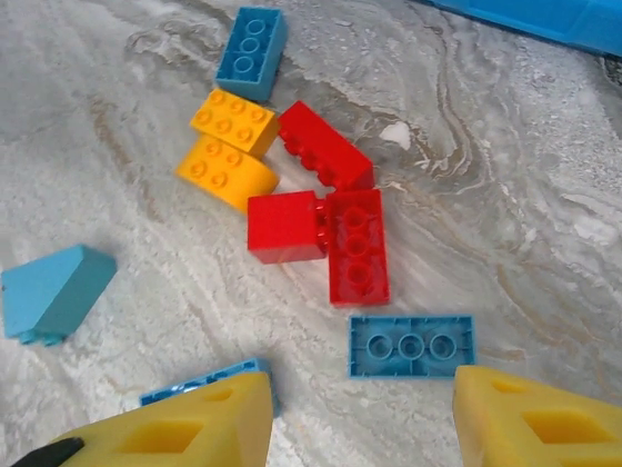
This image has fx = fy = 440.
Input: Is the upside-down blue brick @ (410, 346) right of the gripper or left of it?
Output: For the upside-down blue brick @ (410, 346), it's right.
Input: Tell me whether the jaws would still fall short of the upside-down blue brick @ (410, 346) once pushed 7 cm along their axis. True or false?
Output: true
